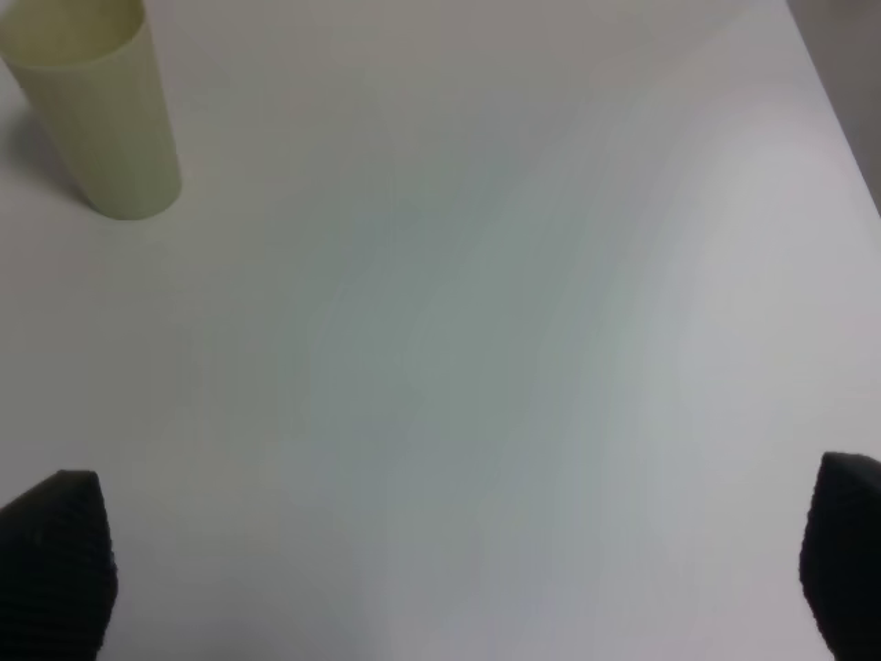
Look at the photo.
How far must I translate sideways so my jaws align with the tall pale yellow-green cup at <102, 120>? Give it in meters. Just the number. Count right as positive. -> -0.154
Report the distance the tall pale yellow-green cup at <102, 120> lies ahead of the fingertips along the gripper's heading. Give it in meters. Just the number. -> 0.314
